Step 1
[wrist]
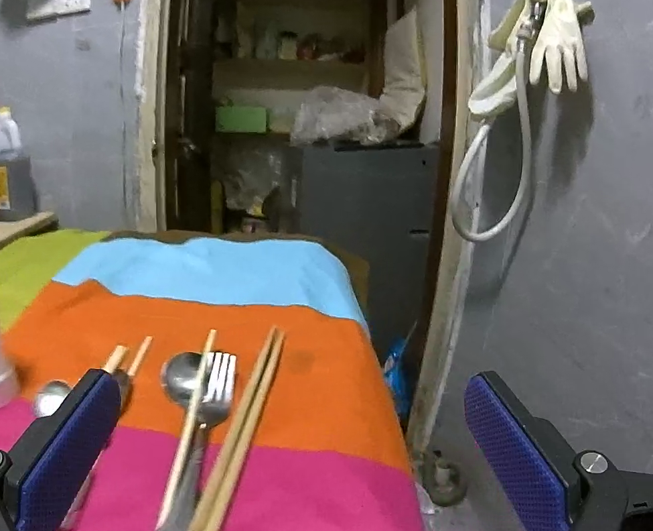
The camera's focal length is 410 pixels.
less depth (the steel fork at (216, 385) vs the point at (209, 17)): the steel fork at (216, 385)
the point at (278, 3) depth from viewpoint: 1.82 metres
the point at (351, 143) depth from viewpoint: 1.27 metres
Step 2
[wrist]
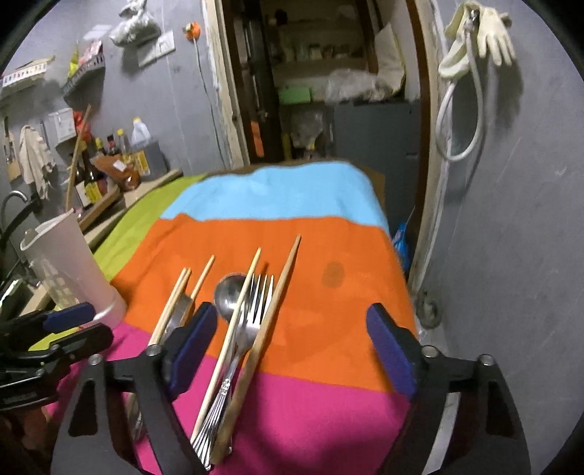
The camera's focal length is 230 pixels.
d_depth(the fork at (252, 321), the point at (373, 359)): 0.04 metres
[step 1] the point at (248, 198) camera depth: 2.08 metres
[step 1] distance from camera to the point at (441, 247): 1.01 metres
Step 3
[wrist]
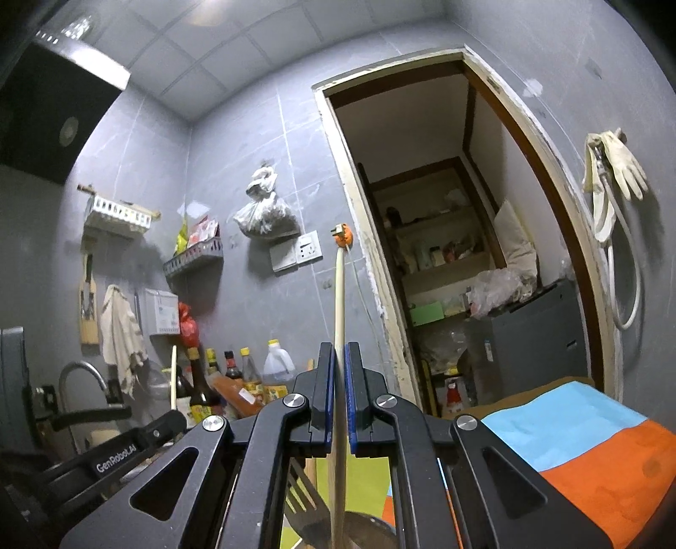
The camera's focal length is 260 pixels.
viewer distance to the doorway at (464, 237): 1.85 metres
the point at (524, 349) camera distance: 0.84 metres
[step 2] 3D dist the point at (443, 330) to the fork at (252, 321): 1.01 metres
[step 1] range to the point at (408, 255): 1.35 metres
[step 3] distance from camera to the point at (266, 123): 0.95 metres
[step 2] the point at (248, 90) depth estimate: 1.16 metres
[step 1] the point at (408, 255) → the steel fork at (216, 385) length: 1.13 metres
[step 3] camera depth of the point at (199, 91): 0.99 metres
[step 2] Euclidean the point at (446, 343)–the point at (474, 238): 0.49 metres
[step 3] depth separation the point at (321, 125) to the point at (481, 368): 0.27 metres
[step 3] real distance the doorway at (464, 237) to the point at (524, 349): 1.22 metres
